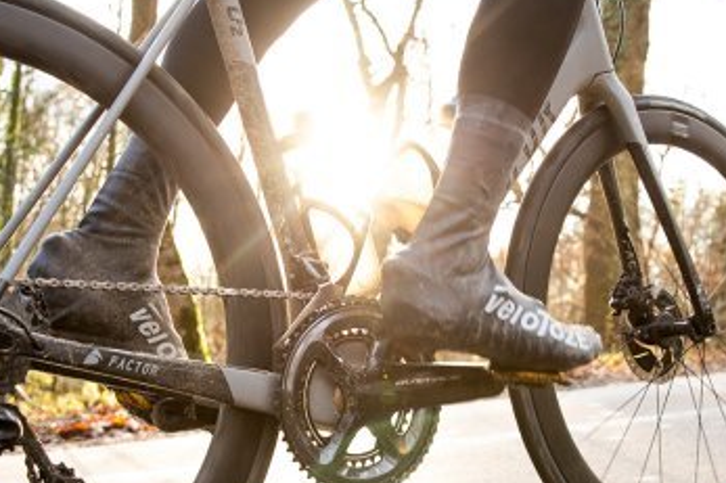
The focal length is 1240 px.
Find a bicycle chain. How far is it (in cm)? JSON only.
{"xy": [168, 291], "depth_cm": 130.6}
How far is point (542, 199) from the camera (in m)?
1.543
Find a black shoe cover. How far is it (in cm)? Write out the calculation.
Location: (480, 318)
Opposite edges: (383, 289), (597, 354)
Apparent span = sqrt((597 - 383)^2 + (354 - 289)^2) = 224 px
True span: about 24.8 cm
Distance from the camera = focal length * true span / apparent span = 1240 * 24.8 / 224 = 137.3 cm
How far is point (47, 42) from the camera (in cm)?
119.2
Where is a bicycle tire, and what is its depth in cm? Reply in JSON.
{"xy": [704, 369], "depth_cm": 179.0}
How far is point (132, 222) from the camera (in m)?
1.347
